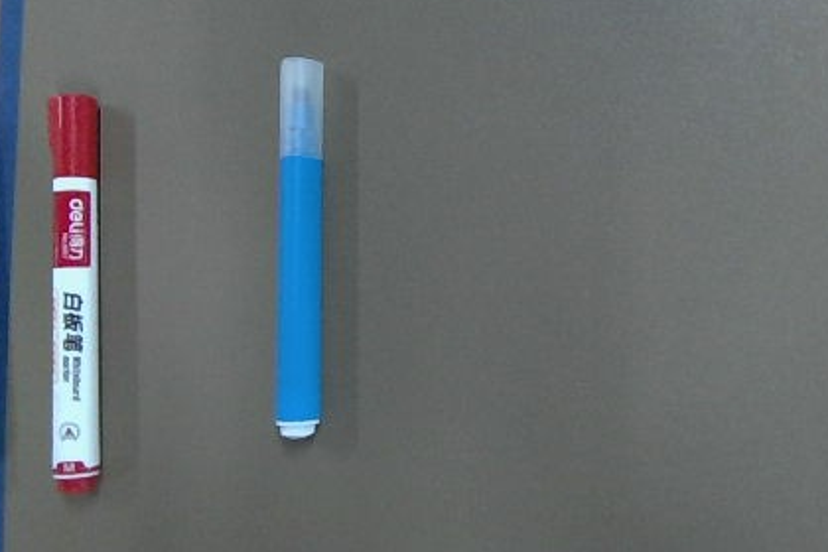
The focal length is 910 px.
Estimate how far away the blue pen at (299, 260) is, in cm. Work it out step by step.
Real size ≈ 13.4 cm
Edges: (298, 438), (301, 58)
Size in the image = √((301 − 298)² + (438 − 58)²) = 380 px
Distance = focal length × real size / size in the image = 910 × 13.4 / 380 = 32.1 cm
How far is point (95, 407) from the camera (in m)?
0.330
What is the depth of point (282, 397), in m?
0.315
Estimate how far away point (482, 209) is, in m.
0.323
